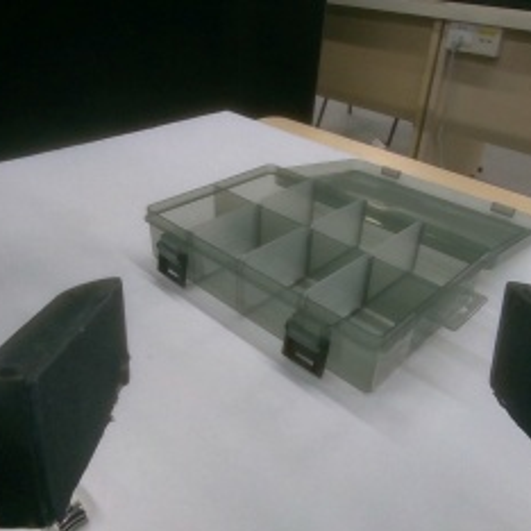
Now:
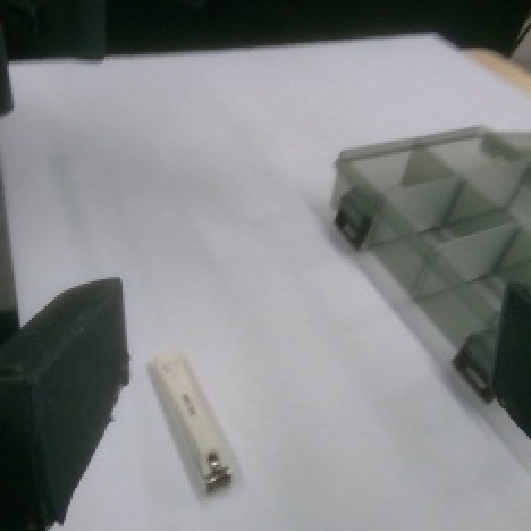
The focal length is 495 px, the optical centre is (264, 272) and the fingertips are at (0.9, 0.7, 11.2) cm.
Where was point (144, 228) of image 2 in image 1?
out of view
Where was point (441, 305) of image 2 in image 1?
[267, 311]
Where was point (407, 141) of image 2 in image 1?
[206, 187]
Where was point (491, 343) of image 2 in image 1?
[310, 325]
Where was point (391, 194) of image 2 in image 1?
[197, 229]
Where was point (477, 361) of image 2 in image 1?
[300, 344]
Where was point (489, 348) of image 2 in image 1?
[309, 329]
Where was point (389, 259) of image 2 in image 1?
[214, 287]
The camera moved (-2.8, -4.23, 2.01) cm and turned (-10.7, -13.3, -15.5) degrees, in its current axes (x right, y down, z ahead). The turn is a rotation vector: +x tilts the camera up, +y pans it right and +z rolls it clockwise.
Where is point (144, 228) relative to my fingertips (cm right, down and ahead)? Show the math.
Match in image 1: out of view, so can't triangulate
Depth ≈ 31.1 cm
Right of the camera = (x − centre x) × depth ÷ focal length = (144 − 264) × 31.1 ÷ 495 = -7.5 cm
Down from the camera = (y − centre y) × depth ÷ focal length = (228 − 272) × 31.1 ÷ 495 = -2.8 cm
Offset = (right, down, depth) − fingertips = (-7.5, -2.8, 31.1) − (0.9, 0.7, 11.2) = (-8.4, -3.5, 19.9) cm
Is that point where the fingertips would close? no
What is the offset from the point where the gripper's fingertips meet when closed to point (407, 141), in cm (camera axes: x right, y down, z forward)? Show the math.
Match in image 1: (206, 187)
Lens distortion: small
Without the rotation = (206, 187) rotated by (10.7, 13.3, 15.5) degrees = (360, 90)
Shift in y = 90 − 141 = -51 px
Pixels from centre = 90 − 272 = -182 px
Depth = (focal length × move down − pixels from centre × move ahead) ÷ shift = (495 × (-4.23) − (-182) × 2.01) ÷ (-51) = (-2093.85 − (-365.82)) ÷ (-51) = -1728.03 ÷ (-51) = 33.9 cm
Right of the camera = (x − centre x) × depth ÷ focal length = (407 − 264) × 33.9 ÷ 495 = 9.8 cm
Down from the camera = (y − centre y) × depth ÷ focal length = (141 − 272) × 33.9 ÷ 495 = -9.0 cm
Offset = (right, down, depth) − fingertips = (9.8, -9.0, 33.9) − (0.9, 0.7, 11.2) = (8.9, -9.7, 22.7) cm
Is that point where the fingertips would close? no
